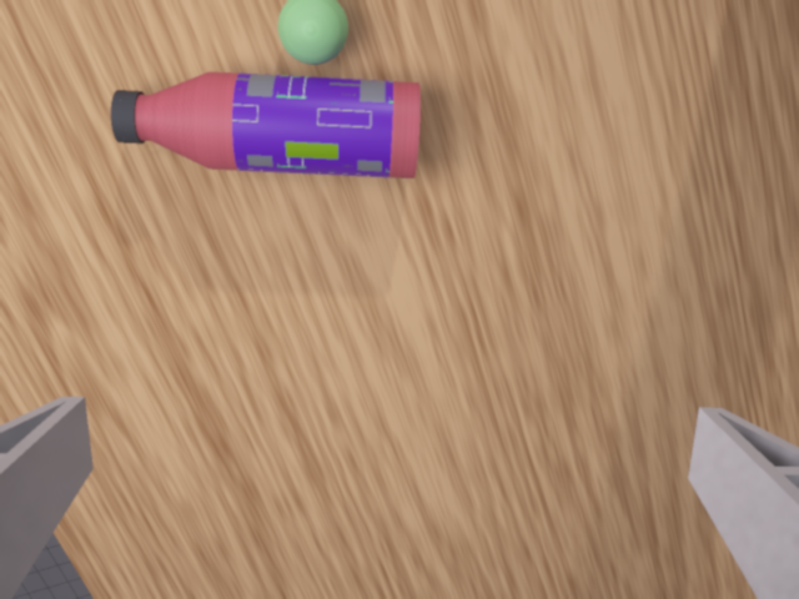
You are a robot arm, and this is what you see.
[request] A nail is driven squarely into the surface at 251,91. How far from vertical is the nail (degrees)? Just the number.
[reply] 48
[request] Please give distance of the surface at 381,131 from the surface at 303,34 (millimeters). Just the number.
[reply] 67
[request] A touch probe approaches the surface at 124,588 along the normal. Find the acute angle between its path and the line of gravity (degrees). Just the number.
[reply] 0
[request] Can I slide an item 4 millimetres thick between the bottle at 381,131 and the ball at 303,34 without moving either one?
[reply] Yes.
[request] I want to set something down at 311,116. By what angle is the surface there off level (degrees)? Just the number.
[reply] 20
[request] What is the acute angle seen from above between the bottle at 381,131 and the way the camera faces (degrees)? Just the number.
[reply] 82
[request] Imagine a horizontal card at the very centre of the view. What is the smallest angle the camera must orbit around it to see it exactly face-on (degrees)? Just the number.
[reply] 22
